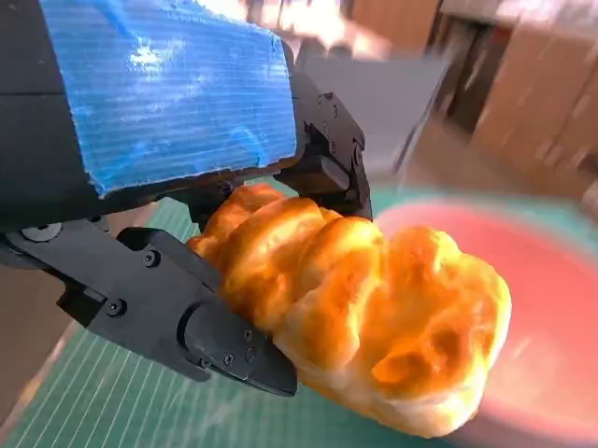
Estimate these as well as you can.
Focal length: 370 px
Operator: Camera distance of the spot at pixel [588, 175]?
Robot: Somewhere near 1642mm.
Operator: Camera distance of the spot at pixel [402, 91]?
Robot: Somewhere near 1024mm.
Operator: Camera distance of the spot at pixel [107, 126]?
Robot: Somewhere near 57mm.
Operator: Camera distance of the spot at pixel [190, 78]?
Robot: Somewhere near 65mm.
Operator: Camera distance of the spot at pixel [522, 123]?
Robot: Somewhere near 2146mm.
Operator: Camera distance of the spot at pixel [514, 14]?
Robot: Somewhere near 2230mm.
